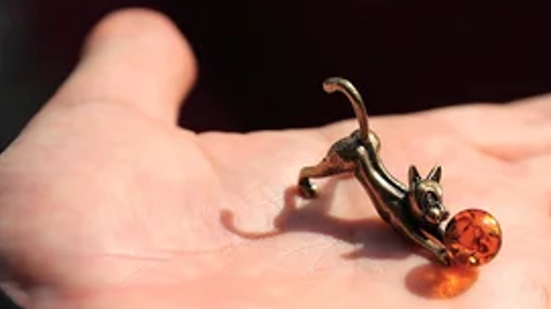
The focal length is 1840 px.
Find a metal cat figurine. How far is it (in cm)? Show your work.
Location: (383, 186)
Endpoints: (324, 82), (450, 263)
Size in pixels = √((450 − 324)² + (263 − 82)²) = 221 px
Actual size ≈ 3.7 cm
Distance = focal length × actual size / size in pixels = 1840 × 3.7 / 221 = 30.8 cm
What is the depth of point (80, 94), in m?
0.320
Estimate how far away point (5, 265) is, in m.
0.287
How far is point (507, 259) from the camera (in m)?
0.308
